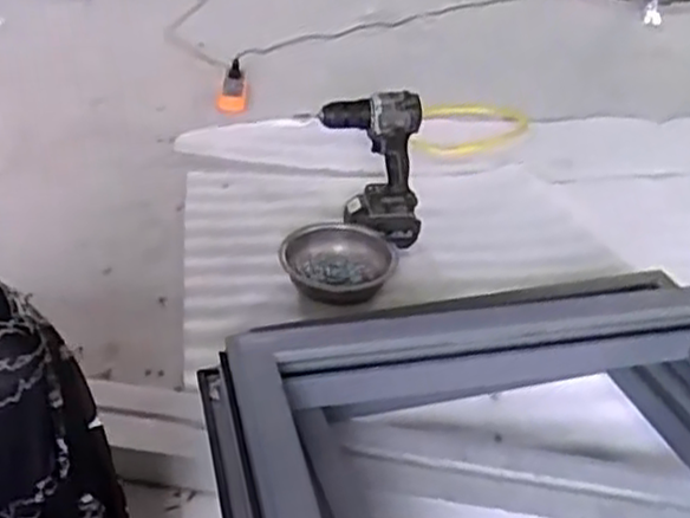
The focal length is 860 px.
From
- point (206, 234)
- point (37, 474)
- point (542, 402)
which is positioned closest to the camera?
point (37, 474)

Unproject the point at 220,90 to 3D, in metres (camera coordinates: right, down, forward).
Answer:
(-0.276, -0.373, 1.906)

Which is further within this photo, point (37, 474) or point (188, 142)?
point (188, 142)

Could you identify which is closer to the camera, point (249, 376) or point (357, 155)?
point (249, 376)

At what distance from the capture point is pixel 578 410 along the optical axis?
1117 millimetres

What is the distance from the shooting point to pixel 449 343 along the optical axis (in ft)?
2.770

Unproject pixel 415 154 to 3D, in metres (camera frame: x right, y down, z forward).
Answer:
(0.138, -0.206, 1.696)

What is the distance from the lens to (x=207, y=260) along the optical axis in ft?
4.589

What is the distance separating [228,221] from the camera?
59.41 inches

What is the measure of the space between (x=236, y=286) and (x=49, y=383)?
0.871m

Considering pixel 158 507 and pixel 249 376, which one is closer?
pixel 249 376

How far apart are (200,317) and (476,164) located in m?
0.686

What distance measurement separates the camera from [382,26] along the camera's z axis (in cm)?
237.0

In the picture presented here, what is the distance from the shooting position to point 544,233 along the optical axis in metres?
1.475

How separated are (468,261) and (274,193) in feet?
1.260

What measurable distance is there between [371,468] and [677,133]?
45.32 inches

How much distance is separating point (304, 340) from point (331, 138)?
88.1 centimetres

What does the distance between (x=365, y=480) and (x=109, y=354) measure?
425 mm

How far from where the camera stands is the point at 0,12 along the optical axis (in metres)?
2.427

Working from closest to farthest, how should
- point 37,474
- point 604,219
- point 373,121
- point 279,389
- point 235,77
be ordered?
point 37,474
point 279,389
point 373,121
point 604,219
point 235,77

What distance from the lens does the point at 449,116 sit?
1843 millimetres

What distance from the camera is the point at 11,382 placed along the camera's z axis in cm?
44.5

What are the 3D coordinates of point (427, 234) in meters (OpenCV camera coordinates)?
(0.139, -0.041, 1.462)
